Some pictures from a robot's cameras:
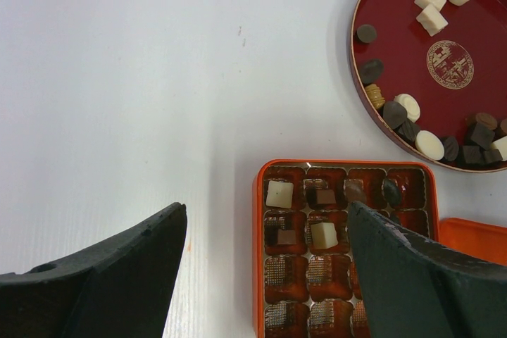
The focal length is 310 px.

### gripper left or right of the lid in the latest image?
Left

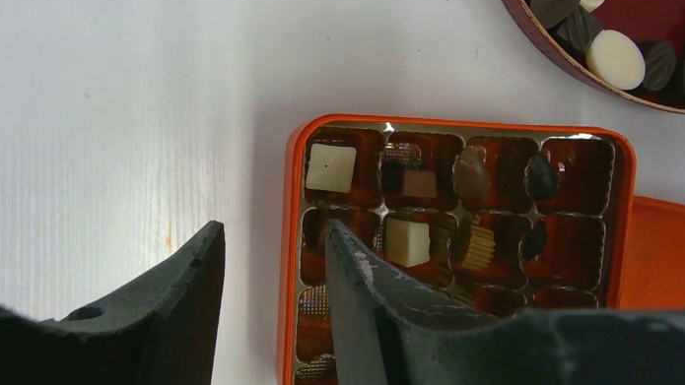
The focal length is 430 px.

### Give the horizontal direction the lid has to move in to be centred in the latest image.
Left

